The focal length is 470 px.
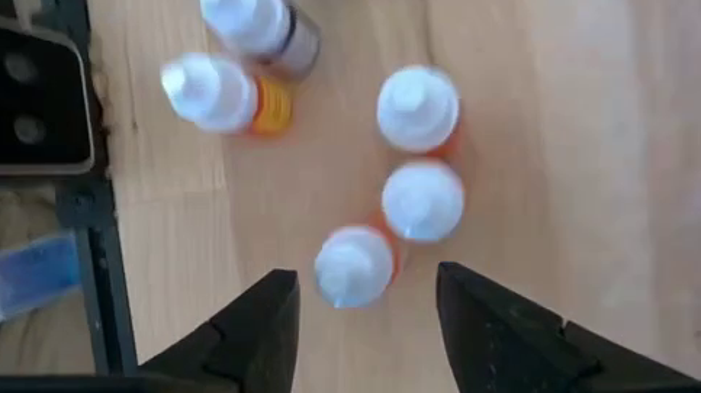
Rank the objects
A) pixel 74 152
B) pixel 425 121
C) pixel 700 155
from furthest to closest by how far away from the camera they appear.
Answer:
pixel 74 152 → pixel 700 155 → pixel 425 121

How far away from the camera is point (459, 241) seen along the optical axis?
133 millimetres

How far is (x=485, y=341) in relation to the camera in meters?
0.083

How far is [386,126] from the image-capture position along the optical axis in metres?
0.097

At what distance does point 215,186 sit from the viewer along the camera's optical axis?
15.0cm

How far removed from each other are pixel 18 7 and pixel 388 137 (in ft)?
0.400

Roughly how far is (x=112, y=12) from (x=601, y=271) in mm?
171

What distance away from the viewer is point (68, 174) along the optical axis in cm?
13.9

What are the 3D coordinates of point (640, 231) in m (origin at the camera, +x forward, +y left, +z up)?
(0.123, -0.073, -0.009)

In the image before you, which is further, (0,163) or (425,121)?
(0,163)

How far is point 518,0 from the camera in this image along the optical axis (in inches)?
4.99

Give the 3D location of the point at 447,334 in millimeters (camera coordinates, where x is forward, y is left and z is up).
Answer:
(101, -21, -29)

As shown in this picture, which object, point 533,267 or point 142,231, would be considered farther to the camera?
point 142,231

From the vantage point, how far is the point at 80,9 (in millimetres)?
157

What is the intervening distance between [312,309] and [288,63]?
0.241 ft

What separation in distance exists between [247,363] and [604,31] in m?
0.118

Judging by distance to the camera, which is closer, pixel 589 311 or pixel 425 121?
pixel 425 121

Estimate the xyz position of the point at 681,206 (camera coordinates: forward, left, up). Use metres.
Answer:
(0.121, -0.082, -0.003)

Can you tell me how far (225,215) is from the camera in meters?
0.150

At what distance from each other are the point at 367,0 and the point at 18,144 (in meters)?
0.106

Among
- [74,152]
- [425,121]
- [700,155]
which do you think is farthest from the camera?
[74,152]

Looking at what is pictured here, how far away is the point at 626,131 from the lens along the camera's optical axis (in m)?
0.123

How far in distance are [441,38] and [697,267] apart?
0.285 ft
